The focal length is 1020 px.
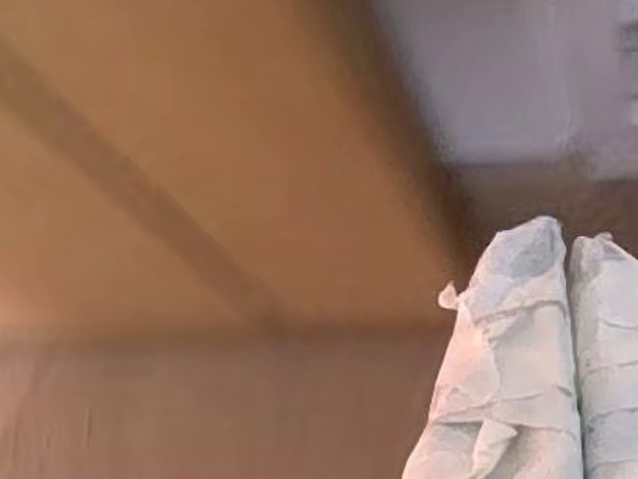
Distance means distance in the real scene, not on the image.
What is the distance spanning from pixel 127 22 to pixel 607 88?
0.372 meters

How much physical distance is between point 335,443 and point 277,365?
0.277ft

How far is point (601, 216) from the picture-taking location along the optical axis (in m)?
0.806

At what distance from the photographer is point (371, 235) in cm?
64.1

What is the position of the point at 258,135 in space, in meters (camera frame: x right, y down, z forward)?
(-0.029, -0.052, 0.536)

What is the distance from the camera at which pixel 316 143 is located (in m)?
0.537

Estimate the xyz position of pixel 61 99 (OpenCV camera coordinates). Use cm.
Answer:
(-12.2, -6.7, 52.3)

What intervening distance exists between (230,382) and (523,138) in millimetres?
311

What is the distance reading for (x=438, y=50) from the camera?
0.652m

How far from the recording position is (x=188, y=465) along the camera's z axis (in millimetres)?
834

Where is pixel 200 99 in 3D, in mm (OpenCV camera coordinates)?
(-54, -66, 508)

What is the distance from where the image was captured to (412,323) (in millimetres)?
795

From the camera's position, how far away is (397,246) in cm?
65.4

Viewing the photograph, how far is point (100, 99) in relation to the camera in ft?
1.702

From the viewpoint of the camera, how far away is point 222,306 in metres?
0.792
